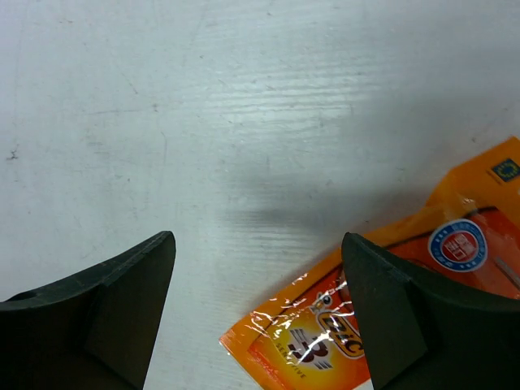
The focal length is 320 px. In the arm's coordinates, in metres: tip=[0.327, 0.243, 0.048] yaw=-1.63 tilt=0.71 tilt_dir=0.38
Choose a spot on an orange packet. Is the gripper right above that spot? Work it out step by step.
Orange packet: pixel (298, 341)
Going straight down, the gripper lands at: (277, 210)
Gap right in the picture ≈ 0.019 m
Gap up in the picture ≈ -0.071 m
Picture right, in the arm's axes = (cos(yaw), sin(yaw)) = (cos(-1.63), sin(-1.63)) = (-0.059, -0.998)
Picture up, in the arm's axes = (-sin(yaw), cos(yaw)) = (0.998, -0.059)
Move = gap right · picture right + gap up · picture up = 0.019 · (-0.059, -0.998) + (-0.071) · (0.998, -0.059) = (-0.072, -0.015) m
Goal = tip + move = (0.327, 0.243) + (-0.072, -0.015) = (0.255, 0.228) m
Length of the move = √((-0.072)² + (-0.015)²) = 0.074 m
Lined up (within 0.02 m)? 0.074 ≥ 0.02, so no
